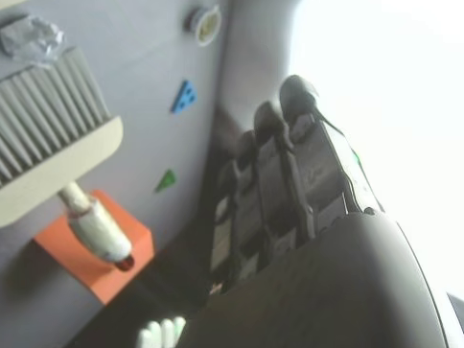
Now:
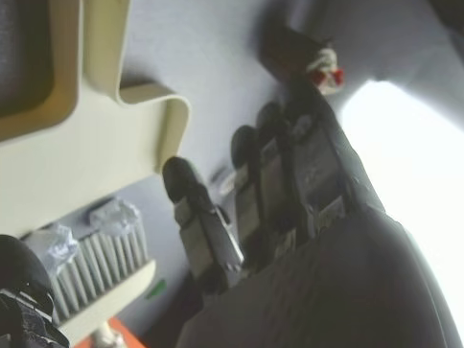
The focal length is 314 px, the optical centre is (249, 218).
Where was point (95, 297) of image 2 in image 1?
[49, 152]
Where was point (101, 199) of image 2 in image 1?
[7, 15]
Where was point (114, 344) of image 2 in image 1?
[91, 209]
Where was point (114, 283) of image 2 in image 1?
[71, 138]
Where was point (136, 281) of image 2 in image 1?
[101, 141]
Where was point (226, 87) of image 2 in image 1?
out of view
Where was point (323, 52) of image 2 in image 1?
out of view
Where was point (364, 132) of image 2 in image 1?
out of view
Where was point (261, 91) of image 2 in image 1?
out of view
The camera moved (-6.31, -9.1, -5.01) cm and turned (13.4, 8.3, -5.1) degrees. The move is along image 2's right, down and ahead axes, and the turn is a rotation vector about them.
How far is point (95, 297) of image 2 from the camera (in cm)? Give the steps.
Same point in image 1: (49, 152)
Lens distortion: small
With the camera's turn undone = (49, 152) rotated by (-13.4, -8.3, 5.1) degrees = (-10, 202)
Shift in x = -10 - 95 = -105 px
Pixels from centre = -10 - 249 = -259 px
Depth = (focal length * move right - pixels from centre * move ahead) / shift = (314 * (-6.31) - (-259) * (-5.01)) / (-105) = (-1981.34 - 1297.59) / (-105) = -3278.93 / (-105) = 31.2 cm
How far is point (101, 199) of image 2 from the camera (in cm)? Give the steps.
Same point in image 1: (7, 15)
Lens distortion: too large to triangulate
Depth ~ 26.7 cm
